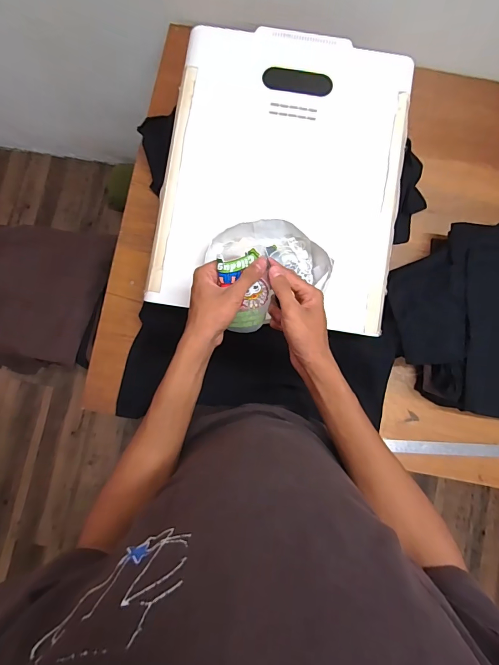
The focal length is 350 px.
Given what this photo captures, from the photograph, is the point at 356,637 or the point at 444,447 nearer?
the point at 356,637

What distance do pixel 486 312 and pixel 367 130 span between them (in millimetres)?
462

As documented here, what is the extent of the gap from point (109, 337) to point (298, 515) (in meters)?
0.587

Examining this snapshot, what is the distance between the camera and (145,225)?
0.760 meters

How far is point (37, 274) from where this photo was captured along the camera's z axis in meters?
0.981

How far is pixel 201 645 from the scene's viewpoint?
18.1 cm

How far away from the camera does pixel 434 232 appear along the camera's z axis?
772 mm

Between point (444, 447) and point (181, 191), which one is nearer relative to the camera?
point (181, 191)

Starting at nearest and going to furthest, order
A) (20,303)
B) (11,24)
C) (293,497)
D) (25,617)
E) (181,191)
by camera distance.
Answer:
(25,617) < (293,497) < (181,191) < (20,303) < (11,24)

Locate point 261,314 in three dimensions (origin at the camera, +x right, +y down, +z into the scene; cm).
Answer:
(1.6, -2.4, 47.5)

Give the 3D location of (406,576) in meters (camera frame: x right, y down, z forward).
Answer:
(0.111, 0.172, 0.249)

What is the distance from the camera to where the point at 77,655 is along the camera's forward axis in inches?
7.02

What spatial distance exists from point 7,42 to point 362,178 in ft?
5.555

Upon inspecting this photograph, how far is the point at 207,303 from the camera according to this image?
435 millimetres

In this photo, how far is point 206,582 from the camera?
212 millimetres

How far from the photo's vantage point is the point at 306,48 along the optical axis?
0.626m

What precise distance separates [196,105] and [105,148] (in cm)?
121.2

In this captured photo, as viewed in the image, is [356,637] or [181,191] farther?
[181,191]

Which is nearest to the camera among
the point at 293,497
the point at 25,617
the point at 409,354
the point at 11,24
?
the point at 25,617

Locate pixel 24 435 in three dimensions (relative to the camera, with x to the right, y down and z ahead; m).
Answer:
(-0.946, 0.433, 1.489)

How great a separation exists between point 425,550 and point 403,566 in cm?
14.6

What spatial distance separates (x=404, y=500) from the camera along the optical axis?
0.394 m

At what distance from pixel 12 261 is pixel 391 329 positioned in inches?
39.71
